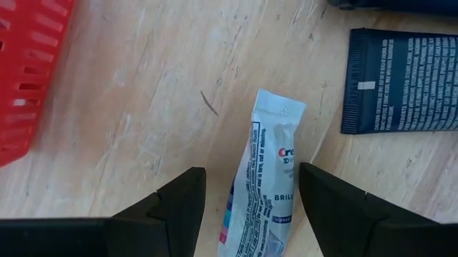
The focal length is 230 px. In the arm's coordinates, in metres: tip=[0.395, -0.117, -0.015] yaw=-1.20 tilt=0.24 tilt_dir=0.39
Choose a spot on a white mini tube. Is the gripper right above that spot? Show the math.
White mini tube: pixel (264, 179)
Spot straight below the gripper: (252, 171)
Offset right in the image ≈ 0.004 m
Offset up in the image ≈ 0.002 m
Image right, in the arm's axes = (cos(yaw), sin(yaw)) = (cos(-1.20), sin(-1.20)) = (0.362, -0.932)
Image up, in the arm's axes = (-sin(yaw), cos(yaw)) = (0.932, 0.362)
Move = offset right × image right + offset up × image up = 0.004 × (0.362, -0.932) + 0.002 × (0.932, 0.362) = (0.003, -0.003) m
Target = tip + move = (0.395, -0.117) + (0.003, -0.003) = (0.398, -0.120) m
Distance to move = √(0.003² + (-0.003)²) = 0.004 m
Lined up (within 0.02 m)? 0.004 < 0.02, so yes
